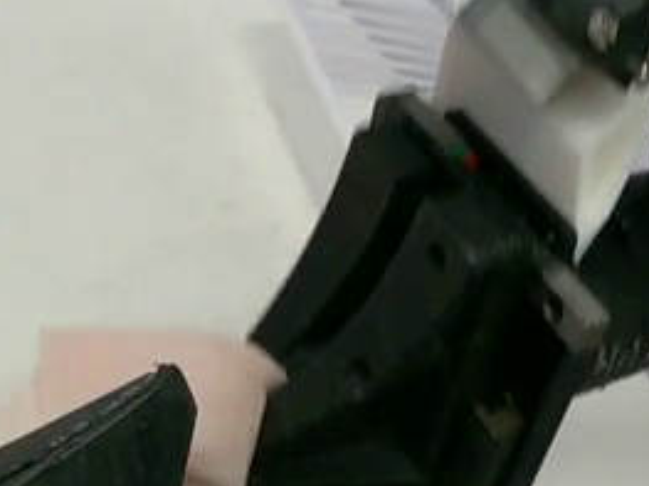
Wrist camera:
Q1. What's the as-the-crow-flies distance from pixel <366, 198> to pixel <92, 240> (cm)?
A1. About 49.7 cm apart.

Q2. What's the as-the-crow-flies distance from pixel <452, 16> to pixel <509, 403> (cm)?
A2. About 9.5 cm apart.

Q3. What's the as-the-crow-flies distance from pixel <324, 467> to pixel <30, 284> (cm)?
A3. About 45.0 cm apart.

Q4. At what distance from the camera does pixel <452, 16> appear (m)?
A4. That's 0.177 m.

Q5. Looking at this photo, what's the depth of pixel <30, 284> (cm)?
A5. The camera is 64.3 cm from pixel <30, 284>.

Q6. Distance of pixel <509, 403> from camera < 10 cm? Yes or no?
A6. No

